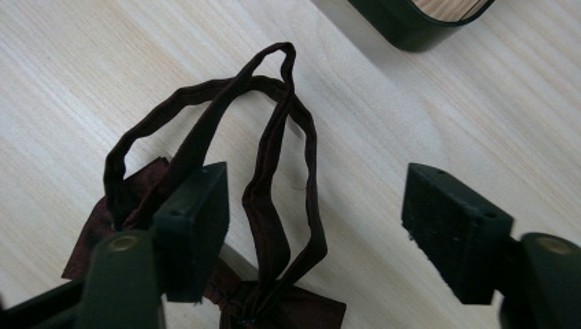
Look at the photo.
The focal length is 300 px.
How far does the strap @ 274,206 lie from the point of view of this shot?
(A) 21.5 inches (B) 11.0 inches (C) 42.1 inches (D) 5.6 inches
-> (D) 5.6 inches
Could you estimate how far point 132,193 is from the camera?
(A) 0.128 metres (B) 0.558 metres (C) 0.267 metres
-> (A) 0.128 metres
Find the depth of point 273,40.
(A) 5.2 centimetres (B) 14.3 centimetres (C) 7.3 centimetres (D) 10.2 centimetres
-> (B) 14.3 centimetres
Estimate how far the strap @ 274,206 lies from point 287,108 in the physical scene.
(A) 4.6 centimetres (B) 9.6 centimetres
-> (A) 4.6 centimetres
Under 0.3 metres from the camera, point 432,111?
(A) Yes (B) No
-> (A) Yes
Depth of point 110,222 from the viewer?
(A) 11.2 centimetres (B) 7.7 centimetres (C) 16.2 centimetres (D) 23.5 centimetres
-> (A) 11.2 centimetres
